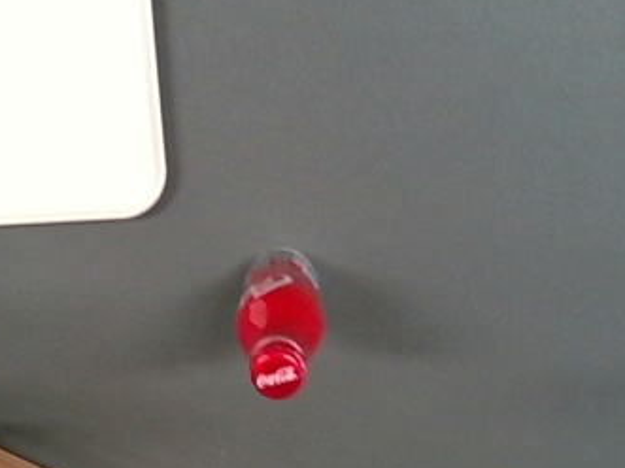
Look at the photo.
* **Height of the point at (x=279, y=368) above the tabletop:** 7 inches
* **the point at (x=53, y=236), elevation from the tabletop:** 0 inches
